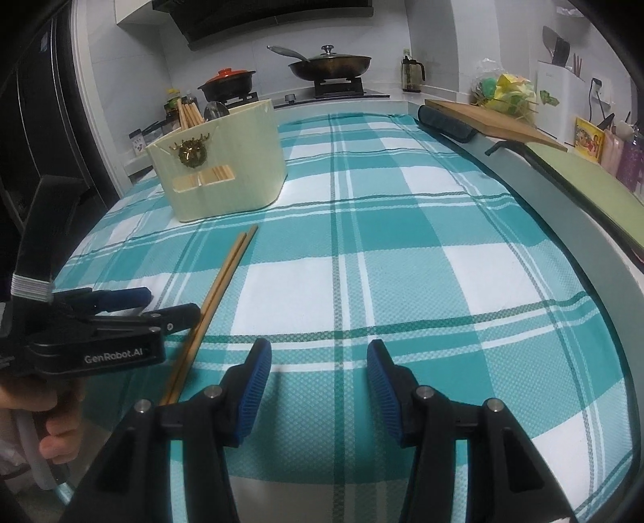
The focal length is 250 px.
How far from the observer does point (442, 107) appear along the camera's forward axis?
15.02 inches

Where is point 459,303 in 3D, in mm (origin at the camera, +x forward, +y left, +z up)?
(159, -104, -18)

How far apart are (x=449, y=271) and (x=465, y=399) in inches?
4.10

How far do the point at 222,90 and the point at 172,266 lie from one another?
2.880ft

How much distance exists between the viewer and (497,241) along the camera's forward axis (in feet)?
0.641

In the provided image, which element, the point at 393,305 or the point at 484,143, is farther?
the point at 484,143

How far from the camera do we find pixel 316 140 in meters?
0.472

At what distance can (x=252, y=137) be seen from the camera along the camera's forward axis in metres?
0.233

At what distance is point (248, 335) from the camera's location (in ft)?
0.554

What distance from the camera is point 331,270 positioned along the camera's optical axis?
0.663 feet

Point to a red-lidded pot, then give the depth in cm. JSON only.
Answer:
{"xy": [229, 81], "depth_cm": 67.4}

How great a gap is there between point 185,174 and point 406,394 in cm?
31.1

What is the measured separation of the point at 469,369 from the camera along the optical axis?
0.125 m

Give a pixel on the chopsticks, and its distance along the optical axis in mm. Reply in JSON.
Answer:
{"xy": [217, 293], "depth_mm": 198}

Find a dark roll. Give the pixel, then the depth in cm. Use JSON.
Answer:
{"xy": [447, 120], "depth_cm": 36.4}

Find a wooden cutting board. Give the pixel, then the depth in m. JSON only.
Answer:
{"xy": [482, 116], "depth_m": 0.307}

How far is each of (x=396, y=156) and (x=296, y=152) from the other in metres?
0.190

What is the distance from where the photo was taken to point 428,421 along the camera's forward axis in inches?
2.45

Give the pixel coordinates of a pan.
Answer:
[330,64]

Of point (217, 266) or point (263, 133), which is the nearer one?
point (217, 266)

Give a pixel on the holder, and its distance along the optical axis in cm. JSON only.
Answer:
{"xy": [221, 161], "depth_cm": 24.2}

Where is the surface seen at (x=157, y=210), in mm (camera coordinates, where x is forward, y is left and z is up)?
(364, 287, 121)
